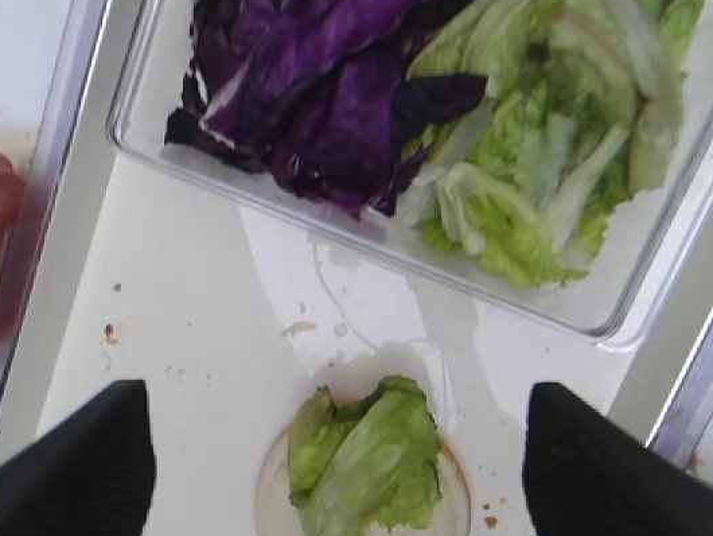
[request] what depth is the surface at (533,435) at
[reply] 11.6cm.
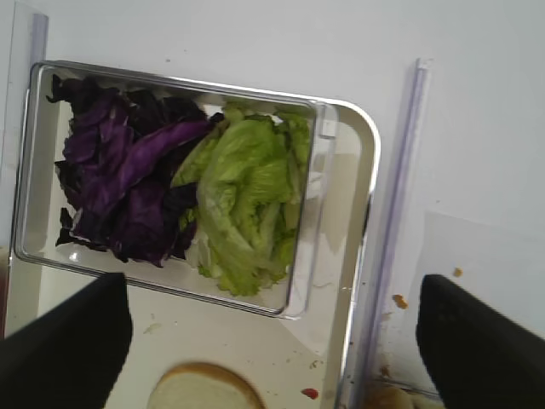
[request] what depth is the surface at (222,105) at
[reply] 29.6cm.
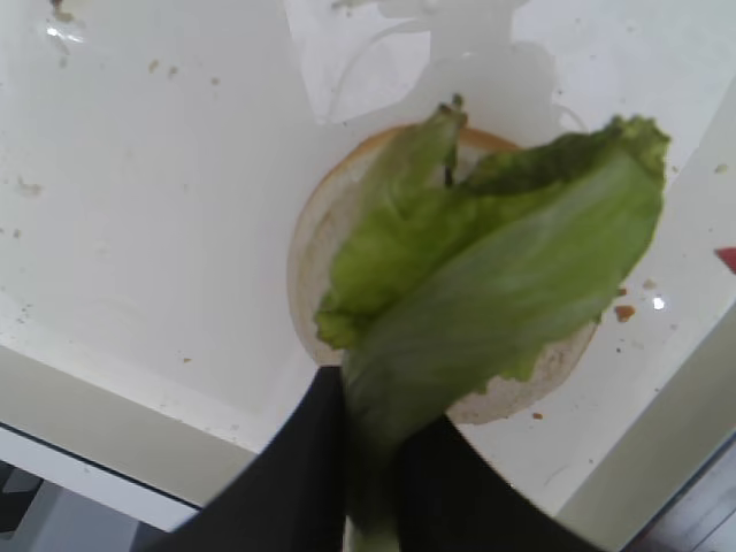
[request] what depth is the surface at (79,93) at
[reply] 16.9cm.
